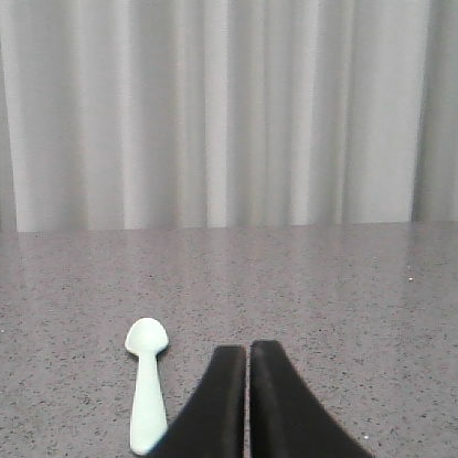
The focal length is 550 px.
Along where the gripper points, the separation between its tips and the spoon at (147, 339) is 10.3in.
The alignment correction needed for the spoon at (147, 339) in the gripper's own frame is 2.7in left and 6.0in down.
